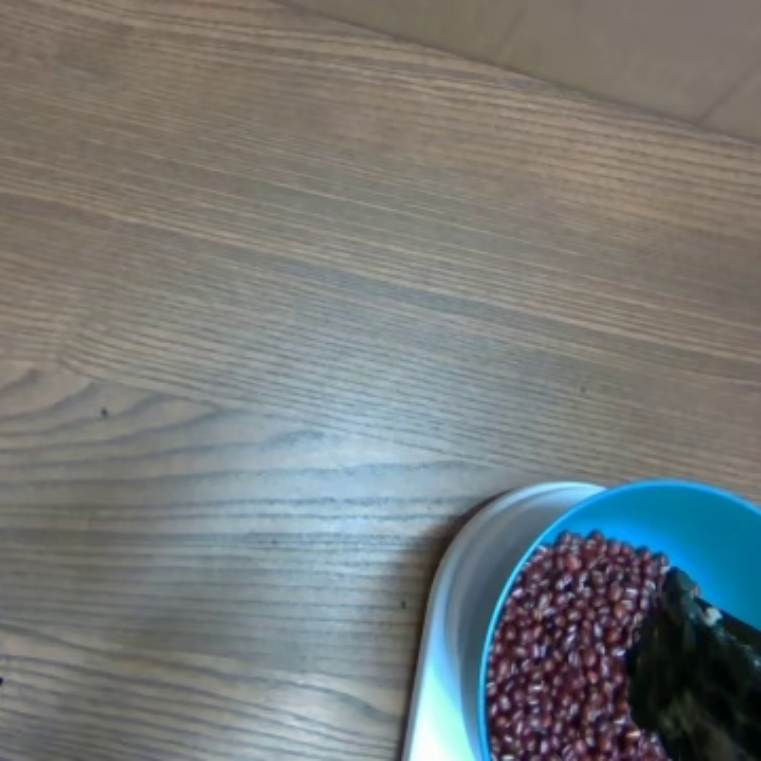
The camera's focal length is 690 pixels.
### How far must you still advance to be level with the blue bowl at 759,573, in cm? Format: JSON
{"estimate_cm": 16.2}

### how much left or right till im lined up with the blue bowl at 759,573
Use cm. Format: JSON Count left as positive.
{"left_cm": -19.0}

